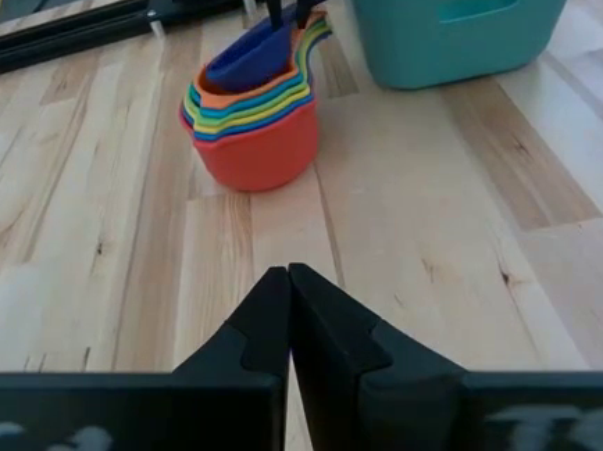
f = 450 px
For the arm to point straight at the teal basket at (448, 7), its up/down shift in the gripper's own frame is eight centimetres up.
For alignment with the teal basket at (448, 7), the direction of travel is right.
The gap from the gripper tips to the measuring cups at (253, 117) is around fifteen centimetres.
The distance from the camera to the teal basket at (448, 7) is twenty-seven centimetres.
